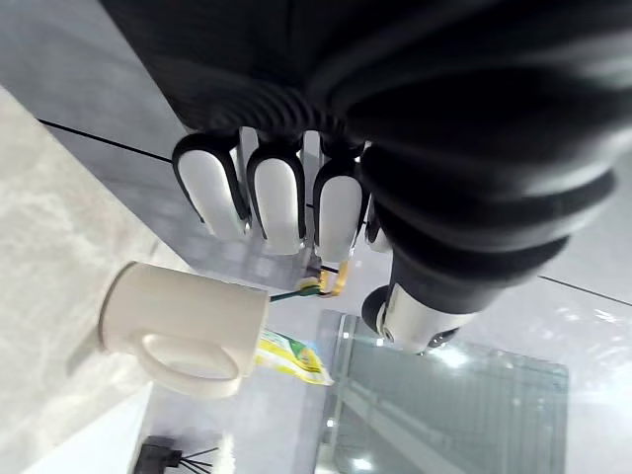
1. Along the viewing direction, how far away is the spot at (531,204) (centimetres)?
I'd estimate 6 centimetres.
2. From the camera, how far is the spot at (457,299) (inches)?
Roughly 3 inches.
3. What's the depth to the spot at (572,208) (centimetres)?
Its depth is about 6 centimetres.
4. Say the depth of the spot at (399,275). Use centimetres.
Roughly 9 centimetres from the viewpoint.
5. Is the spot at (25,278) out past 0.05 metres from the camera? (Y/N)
Y
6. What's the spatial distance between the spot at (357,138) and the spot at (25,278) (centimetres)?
approx 14 centimetres
